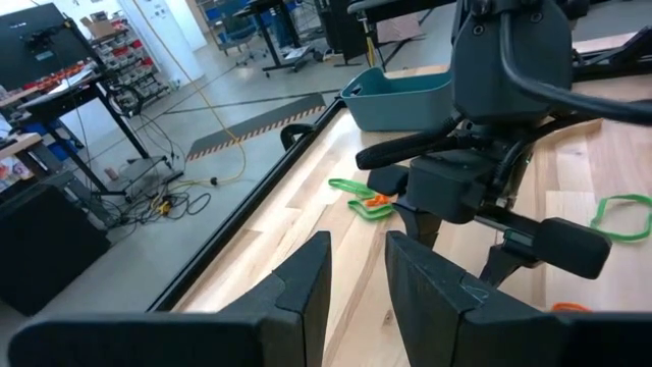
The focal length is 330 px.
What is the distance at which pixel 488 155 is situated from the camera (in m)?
0.22

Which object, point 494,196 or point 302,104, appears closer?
point 494,196

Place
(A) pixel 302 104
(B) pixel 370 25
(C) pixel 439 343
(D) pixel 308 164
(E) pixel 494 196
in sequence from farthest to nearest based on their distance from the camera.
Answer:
1. (A) pixel 302 104
2. (B) pixel 370 25
3. (D) pixel 308 164
4. (E) pixel 494 196
5. (C) pixel 439 343

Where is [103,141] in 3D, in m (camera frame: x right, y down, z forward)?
(-2.534, -0.509, 3.672)

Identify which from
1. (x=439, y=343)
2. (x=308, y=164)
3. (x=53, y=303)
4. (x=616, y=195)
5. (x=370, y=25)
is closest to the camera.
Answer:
(x=439, y=343)

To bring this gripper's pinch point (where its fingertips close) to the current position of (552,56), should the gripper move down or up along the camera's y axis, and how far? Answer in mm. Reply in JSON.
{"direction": "up", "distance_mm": 86}

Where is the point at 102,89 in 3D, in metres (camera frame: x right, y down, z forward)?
(-1.932, -0.829, 2.785)

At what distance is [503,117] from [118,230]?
2.96m

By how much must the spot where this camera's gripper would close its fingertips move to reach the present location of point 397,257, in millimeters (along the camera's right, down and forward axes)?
(9, 0, -20)

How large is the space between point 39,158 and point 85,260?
0.83m

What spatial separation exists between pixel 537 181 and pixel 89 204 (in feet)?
9.48

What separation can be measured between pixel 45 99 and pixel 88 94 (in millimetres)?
289

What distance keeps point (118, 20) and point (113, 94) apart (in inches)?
113.23

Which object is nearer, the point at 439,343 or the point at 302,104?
the point at 439,343

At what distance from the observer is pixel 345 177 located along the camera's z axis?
534 mm

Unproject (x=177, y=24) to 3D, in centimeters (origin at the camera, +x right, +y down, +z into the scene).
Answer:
(-241.4, -257.7, 522.2)

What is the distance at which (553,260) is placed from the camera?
21.5 cm

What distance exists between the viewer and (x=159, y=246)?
7.145 ft

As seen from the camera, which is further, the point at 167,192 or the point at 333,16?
the point at 333,16

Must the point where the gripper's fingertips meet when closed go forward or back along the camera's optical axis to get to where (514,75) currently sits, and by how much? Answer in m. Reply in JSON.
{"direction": "forward", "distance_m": 0.059}

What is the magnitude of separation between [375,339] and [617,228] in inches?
9.99

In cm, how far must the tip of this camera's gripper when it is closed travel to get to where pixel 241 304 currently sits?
5.5

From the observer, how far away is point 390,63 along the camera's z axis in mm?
3417

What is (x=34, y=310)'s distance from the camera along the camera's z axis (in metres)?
2.03

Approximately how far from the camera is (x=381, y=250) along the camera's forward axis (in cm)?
38.9

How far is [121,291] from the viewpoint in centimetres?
192.1

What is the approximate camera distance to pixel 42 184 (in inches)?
84.85
